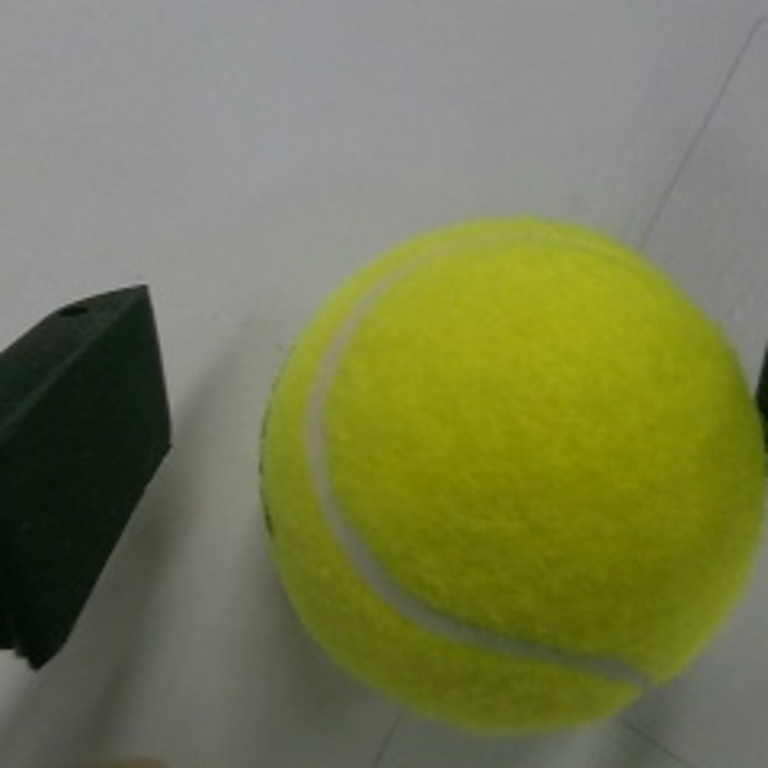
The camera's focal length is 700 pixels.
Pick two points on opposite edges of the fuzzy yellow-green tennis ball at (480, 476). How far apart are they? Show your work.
Real size ≈ 5.5 cm
Opposite edges: (264, 476), (766, 476)
Apparent size = 766 - 264 = 502 px
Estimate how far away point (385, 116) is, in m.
0.151
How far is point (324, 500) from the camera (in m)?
0.071
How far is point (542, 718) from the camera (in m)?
0.075
